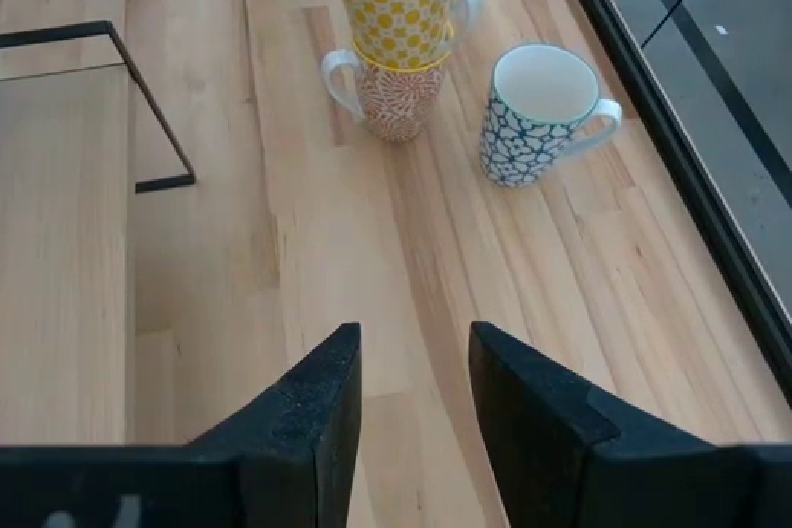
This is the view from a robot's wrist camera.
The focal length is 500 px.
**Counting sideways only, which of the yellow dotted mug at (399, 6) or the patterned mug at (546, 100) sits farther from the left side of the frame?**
The patterned mug.

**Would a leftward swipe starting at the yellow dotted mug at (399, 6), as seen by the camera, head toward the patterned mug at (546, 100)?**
No.

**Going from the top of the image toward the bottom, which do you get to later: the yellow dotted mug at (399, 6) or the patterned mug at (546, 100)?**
The patterned mug.

